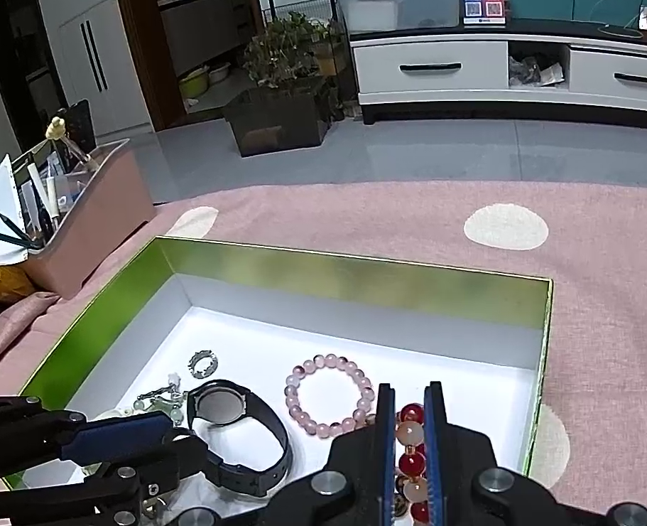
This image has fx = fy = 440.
<question>In this picture, how far from the camera is the spot at pixel column 542, row 143? A rough figure will do. Say it as you would aloud.</question>
<answer>One thousand three hundred eighty millimetres</answer>
<question>Could you tell me how far apart the spot at pixel column 128, row 204 and the spot at pixel column 207, row 75 really are? A rough figure will do. Say it as you would aloud.</question>
<answer>Three thousand seventy-one millimetres</answer>
<question>What distance is the spot at pixel column 411, row 272 from the camera at? A rough figure will do. Say it as you would aloud.</question>
<answer>Two hundred twenty-six millimetres</answer>
<question>depth from camera for the spot at pixel column 528, row 269
A rough figure will do. Say it as you would aloud.</question>
<answer>Two hundred ninety-eight millimetres</answer>
<question>For this image, determine the depth of the spot at pixel column 128, row 204. A rough figure will do. Say it as you would aloud.</question>
<answer>Four hundred eighty-seven millimetres</answer>
